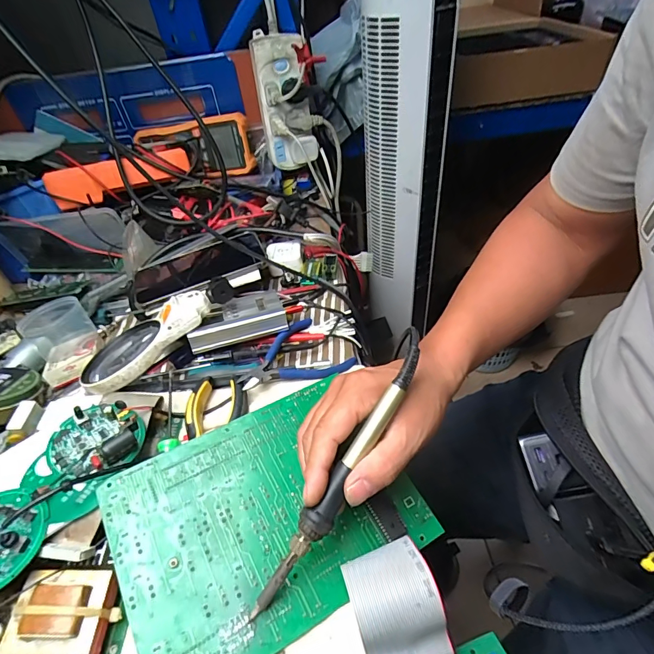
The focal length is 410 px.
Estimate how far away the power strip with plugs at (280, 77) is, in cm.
64.3
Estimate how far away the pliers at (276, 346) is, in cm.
43.7
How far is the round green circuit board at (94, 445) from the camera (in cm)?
33.8
